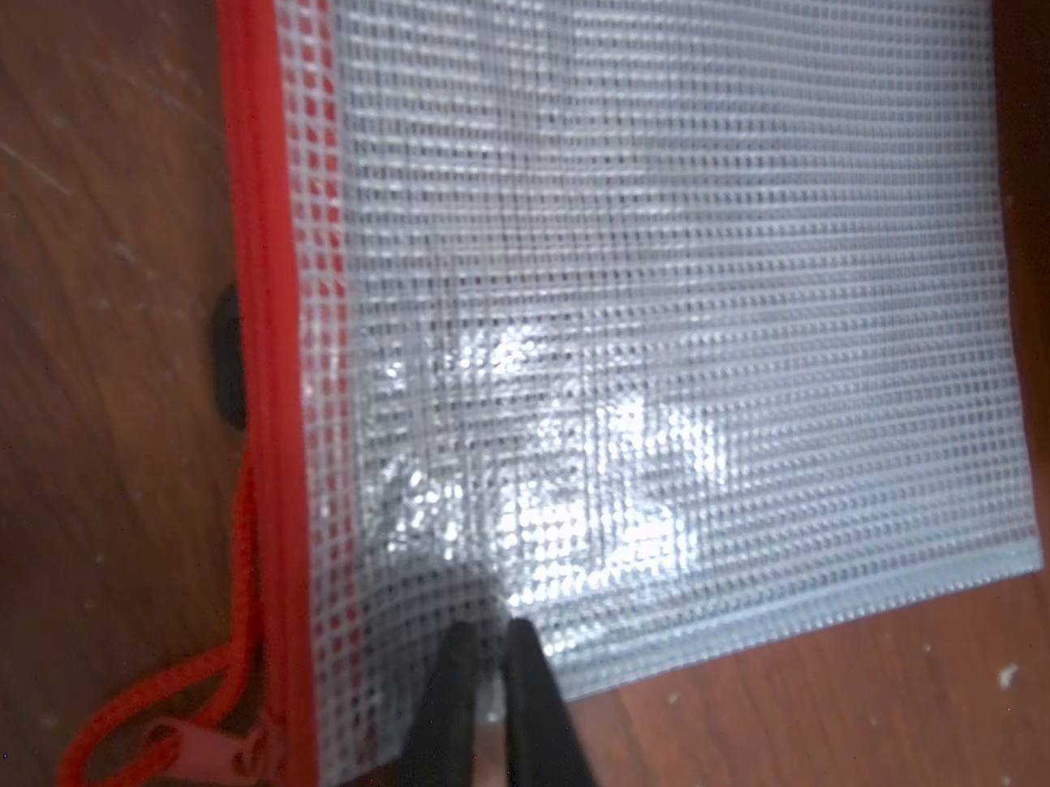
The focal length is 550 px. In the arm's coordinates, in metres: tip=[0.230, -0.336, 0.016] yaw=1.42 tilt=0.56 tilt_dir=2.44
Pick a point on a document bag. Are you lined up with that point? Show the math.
Document bag: pixel (653, 250)
Where the gripper would land: (493, 615)
Offset right in the image ≈ 0.029 m
Offset up in the image ≈ 0.062 m
Image right, in the arm's axes = (cos(yaw), sin(yaw)) = (cos(1.42), sin(1.42)) = (0.150, 0.989)
Image up, in the arm's axes = (-sin(yaw), cos(yaw)) = (-0.989, 0.150)
Move = offset right × image right + offset up × image up = 0.029 × (0.150, 0.989) + 0.062 × (-0.989, 0.150) = (-0.057, 0.038) m
New position = tip + move = (0.230, -0.336) + (-0.057, 0.038) = (0.173, -0.298) m
Distance to move = √((-0.057)² + 0.038²) = 0.069 m
Lined up (within 0.02 m)? 0.069 ≥ 0.02, so no
